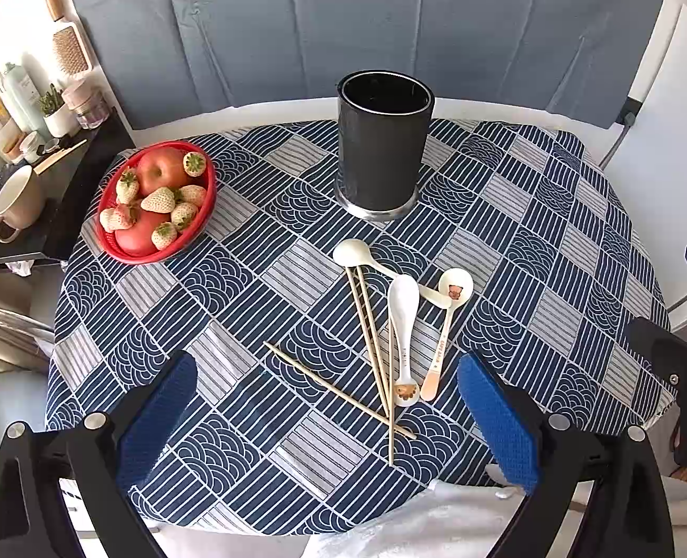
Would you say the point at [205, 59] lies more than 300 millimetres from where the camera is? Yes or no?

yes

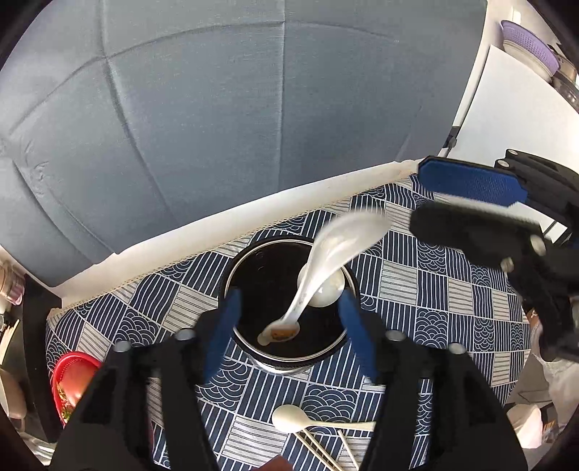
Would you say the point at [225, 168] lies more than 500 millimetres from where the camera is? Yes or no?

no

